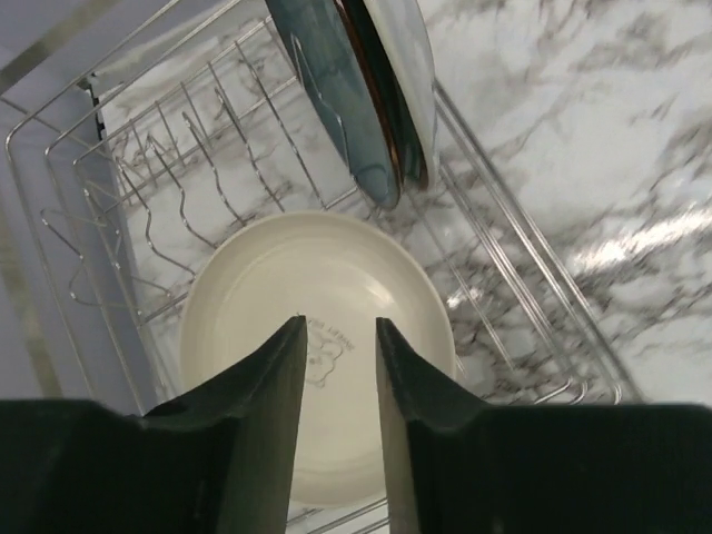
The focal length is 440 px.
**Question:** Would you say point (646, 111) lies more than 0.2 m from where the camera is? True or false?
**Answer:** true

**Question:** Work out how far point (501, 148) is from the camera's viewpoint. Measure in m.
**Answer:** Looks like 0.331 m.

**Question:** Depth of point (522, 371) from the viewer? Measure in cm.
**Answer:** 31.3 cm, roughly.

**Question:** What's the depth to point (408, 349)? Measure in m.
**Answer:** Around 0.111 m.

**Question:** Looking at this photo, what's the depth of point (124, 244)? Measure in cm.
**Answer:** The camera is 40.3 cm from point (124, 244).

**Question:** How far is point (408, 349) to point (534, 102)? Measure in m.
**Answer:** Best guess: 0.289 m.

